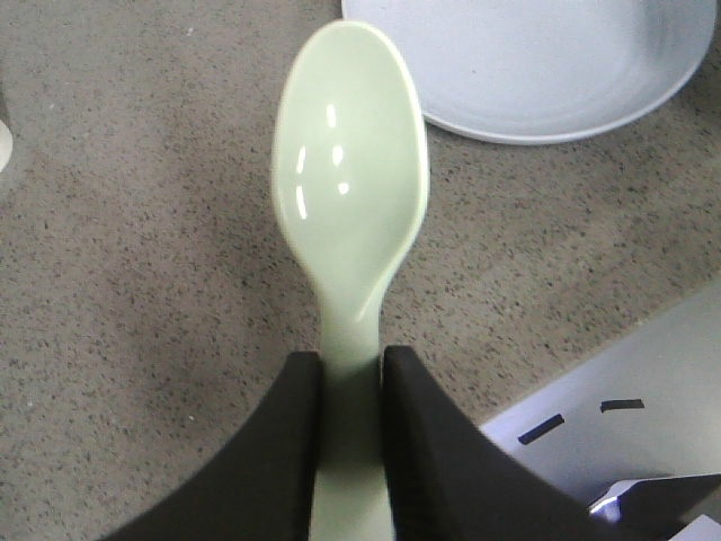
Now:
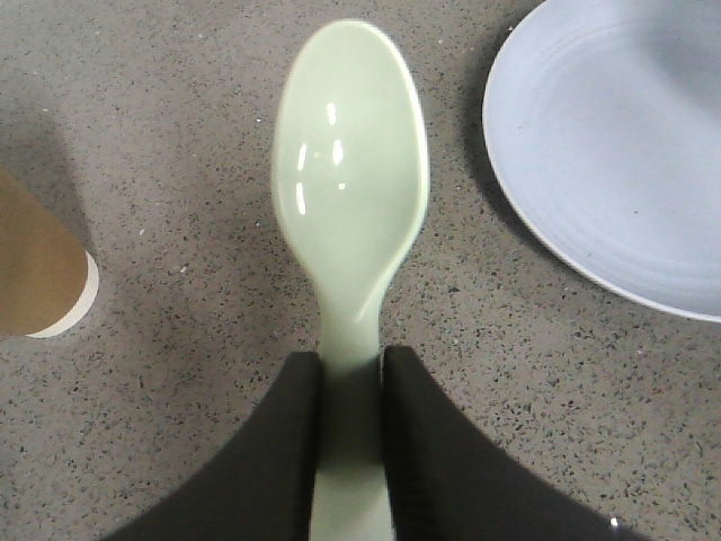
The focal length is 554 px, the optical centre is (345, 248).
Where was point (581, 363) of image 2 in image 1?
hidden
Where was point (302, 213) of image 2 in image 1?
moved
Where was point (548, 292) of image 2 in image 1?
hidden
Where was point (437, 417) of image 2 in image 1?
on the gripper
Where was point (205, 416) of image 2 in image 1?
[98, 246]
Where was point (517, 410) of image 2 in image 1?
hidden
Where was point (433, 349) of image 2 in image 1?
hidden
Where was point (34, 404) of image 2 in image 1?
out of view
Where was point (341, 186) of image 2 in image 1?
moved
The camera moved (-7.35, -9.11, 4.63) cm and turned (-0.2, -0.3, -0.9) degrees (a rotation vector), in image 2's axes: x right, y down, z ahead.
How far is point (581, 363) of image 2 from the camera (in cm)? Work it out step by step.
Same point in image 1: hidden, so can't triangulate
Depth by eye ≈ 27.7 cm
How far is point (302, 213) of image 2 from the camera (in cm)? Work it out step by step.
Same point in image 1: it moved, so can't triangulate
Depth by eye ≈ 11.5 cm
